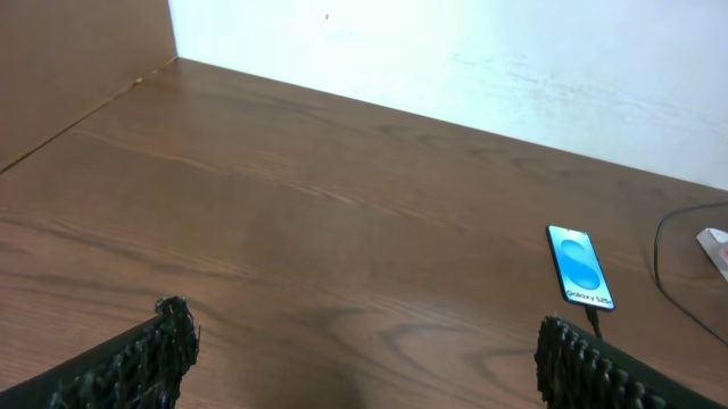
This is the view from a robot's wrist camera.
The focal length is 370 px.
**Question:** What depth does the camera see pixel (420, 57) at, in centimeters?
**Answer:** I'd estimate 76.9 cm.

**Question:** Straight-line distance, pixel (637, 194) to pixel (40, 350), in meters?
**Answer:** About 1.010 m apart.

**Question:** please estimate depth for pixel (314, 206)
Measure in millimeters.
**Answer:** Approximately 589 mm.

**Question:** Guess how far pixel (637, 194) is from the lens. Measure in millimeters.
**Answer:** 777 mm, roughly.

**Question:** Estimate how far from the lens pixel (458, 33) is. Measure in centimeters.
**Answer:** Roughly 72.8 cm.

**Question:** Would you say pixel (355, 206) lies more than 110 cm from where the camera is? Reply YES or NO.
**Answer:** NO

